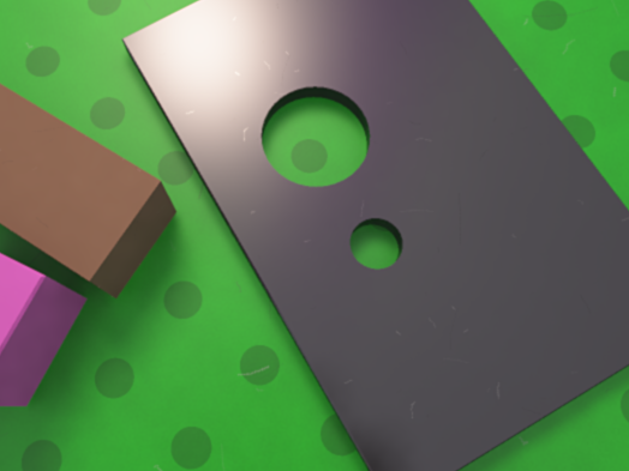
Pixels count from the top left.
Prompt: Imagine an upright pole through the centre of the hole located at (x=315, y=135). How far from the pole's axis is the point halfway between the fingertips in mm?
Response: 114 mm.

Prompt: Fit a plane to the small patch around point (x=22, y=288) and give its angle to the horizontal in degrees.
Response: 0 deg.

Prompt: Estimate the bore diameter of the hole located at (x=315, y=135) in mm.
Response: 40 mm.

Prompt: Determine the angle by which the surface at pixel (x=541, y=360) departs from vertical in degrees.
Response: 90 deg.

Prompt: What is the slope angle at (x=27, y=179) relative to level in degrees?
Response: 0 deg.

